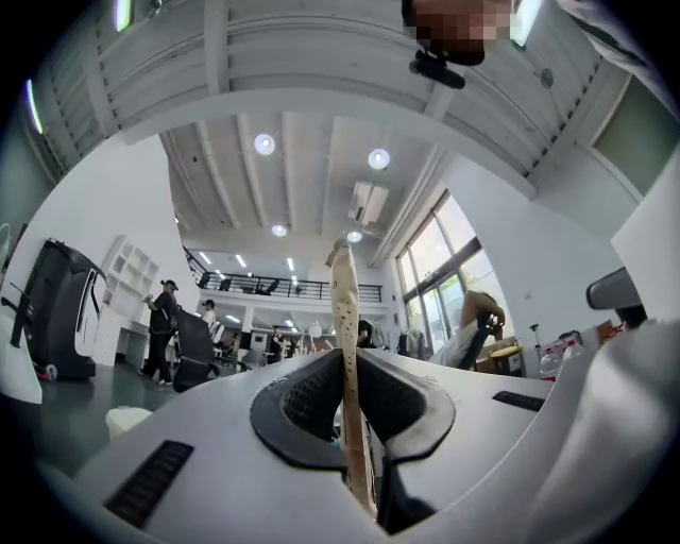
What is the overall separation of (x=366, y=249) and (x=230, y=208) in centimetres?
576.4

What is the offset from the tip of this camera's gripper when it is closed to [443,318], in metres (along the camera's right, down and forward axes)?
(2.453, 1.114, 3.390)

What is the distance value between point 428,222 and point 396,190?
4.777 ft

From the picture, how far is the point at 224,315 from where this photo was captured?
563.0 cm

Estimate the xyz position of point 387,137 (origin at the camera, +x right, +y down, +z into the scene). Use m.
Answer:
(1.141, -3.492, 3.407)

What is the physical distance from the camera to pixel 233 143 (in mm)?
3418

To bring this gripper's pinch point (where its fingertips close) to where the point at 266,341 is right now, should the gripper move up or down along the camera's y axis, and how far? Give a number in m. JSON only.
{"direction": "down", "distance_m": 1.536}

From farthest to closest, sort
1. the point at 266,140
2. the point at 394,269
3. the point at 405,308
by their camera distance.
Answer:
the point at 394,269
the point at 405,308
the point at 266,140

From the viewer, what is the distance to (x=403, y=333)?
4.429 m

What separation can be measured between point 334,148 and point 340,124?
667 millimetres

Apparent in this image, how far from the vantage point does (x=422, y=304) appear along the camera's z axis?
4339mm

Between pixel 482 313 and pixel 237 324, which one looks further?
pixel 237 324

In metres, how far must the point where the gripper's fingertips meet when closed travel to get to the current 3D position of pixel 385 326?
6.184

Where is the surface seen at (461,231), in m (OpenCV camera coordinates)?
(2.638, -0.893, 3.065)

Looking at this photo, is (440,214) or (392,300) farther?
(392,300)

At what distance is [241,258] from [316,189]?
4070 mm

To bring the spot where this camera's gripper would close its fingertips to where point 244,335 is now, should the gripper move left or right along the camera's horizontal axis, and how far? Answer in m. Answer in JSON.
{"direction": "left", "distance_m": 2.421}

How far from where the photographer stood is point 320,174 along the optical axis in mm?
4600

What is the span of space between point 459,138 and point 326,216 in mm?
5198

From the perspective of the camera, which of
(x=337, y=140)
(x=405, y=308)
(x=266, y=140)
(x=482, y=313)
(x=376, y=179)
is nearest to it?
(x=482, y=313)

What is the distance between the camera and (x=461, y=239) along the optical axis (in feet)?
10.084

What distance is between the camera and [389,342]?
5237 mm

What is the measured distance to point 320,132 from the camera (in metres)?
3.514

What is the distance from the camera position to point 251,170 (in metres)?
4.185

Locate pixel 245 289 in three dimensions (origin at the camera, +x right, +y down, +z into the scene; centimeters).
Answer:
(-377.3, 72.2, 563.4)

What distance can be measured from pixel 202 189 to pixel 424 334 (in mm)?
8689
